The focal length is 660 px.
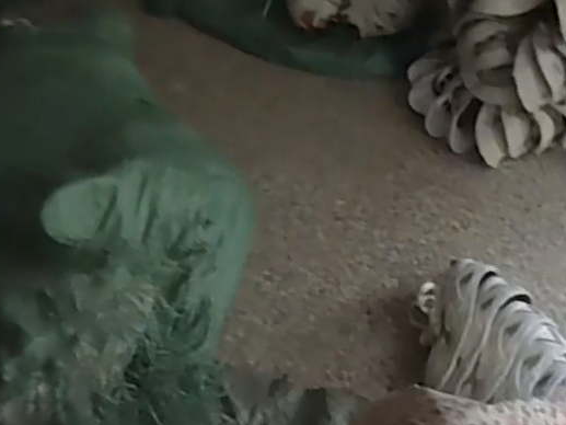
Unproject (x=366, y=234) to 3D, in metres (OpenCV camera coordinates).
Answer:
(0.152, 0.040, 1.181)

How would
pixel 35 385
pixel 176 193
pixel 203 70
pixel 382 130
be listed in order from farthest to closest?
pixel 203 70 → pixel 382 130 → pixel 176 193 → pixel 35 385

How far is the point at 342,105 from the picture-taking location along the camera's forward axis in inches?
58.24

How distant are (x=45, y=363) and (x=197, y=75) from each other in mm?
1035

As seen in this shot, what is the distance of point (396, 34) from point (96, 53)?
2.818ft

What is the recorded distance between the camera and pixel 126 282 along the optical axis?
726mm

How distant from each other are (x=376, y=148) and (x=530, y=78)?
341 mm

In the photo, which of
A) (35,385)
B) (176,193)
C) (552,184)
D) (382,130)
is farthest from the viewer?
(382,130)

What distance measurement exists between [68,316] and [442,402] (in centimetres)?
40.3

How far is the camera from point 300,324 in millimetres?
1060

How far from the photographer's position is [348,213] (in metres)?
1.218

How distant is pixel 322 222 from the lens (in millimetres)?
1204

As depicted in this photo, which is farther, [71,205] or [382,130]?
[382,130]

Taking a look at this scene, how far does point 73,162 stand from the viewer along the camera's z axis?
0.850m

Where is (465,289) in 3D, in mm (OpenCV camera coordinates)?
(261, 110, 918)

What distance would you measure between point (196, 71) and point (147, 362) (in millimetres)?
1022

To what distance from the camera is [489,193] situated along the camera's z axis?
124.7 centimetres

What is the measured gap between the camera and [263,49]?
5.421ft

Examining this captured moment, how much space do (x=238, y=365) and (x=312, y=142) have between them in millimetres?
531

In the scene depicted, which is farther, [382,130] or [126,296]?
[382,130]

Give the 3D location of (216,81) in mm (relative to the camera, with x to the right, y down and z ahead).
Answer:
(-150, -307, 1578)

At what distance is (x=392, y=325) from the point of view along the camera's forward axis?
1.046 m

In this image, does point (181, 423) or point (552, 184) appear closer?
point (181, 423)
